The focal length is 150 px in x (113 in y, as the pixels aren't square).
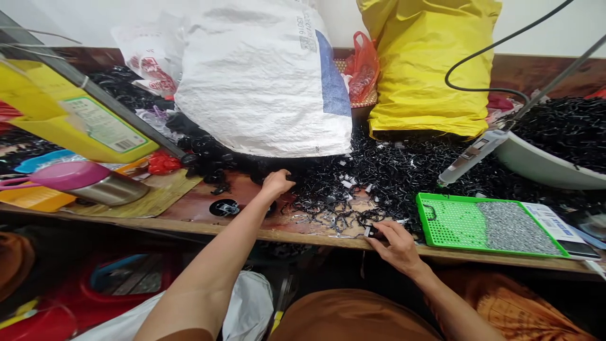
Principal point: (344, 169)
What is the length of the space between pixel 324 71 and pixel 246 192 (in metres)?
0.46

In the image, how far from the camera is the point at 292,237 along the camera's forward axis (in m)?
0.31

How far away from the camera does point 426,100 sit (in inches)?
17.59

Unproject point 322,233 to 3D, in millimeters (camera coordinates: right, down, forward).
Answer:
(-48, 184, 324)

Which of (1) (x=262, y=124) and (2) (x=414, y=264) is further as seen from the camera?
(1) (x=262, y=124)

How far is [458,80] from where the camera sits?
15.91 inches

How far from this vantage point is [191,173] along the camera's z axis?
42.9 centimetres

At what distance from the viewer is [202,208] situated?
1.207 feet

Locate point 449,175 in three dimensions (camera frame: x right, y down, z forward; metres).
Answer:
(0.223, 0.020, 0.322)

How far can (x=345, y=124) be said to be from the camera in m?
0.41

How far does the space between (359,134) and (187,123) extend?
526mm

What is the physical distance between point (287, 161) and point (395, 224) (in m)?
0.37

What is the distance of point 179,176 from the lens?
1.394 feet

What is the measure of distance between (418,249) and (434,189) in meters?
0.19

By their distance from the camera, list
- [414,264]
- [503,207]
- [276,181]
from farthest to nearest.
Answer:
1. [503,207]
2. [276,181]
3. [414,264]

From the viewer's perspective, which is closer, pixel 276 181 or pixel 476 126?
pixel 276 181

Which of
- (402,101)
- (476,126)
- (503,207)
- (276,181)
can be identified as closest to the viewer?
(276,181)

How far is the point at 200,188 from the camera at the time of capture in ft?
1.34

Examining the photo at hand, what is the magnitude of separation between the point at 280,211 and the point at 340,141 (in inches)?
10.64

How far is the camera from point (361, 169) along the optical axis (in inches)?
16.61

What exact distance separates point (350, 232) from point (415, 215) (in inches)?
6.16

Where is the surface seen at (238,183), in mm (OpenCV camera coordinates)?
(-307, 56, 432)

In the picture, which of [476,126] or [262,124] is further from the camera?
[476,126]
